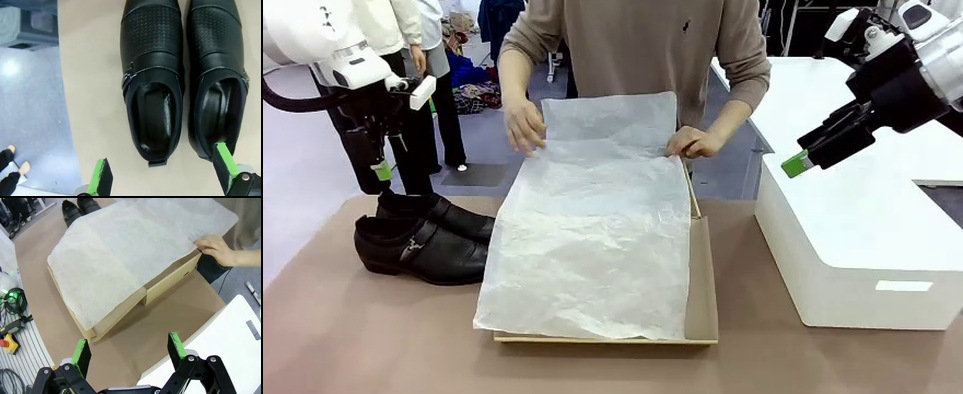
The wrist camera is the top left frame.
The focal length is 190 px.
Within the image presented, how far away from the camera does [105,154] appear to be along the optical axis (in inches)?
13.57

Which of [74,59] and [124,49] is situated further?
[74,59]

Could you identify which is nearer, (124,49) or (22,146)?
(124,49)

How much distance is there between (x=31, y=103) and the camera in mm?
1378

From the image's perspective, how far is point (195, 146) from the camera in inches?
9.63

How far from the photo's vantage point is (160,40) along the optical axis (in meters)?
0.217

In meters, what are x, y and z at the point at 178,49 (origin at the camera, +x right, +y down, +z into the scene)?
(0.057, -0.058, 0.220)

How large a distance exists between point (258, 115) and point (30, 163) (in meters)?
1.816

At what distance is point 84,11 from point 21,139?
158.5cm

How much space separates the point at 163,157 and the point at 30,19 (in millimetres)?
1004

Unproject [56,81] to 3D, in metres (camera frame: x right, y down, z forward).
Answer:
(-0.530, -0.120, 1.296)

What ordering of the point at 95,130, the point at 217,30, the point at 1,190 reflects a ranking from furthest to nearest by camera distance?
the point at 1,190 > the point at 95,130 > the point at 217,30

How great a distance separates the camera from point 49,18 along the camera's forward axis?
1037 mm

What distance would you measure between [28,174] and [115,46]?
182.1 cm

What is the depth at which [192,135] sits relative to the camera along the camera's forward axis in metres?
0.247

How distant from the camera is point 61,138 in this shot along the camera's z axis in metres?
1.408

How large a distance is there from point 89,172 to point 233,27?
36.0cm

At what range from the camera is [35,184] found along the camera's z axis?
5.271 ft

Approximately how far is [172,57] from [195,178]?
25.2 cm

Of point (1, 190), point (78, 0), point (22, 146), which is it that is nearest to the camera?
point (78, 0)

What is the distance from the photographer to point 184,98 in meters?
0.298

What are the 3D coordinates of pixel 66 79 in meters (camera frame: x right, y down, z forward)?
(-0.113, -0.033, 0.320)
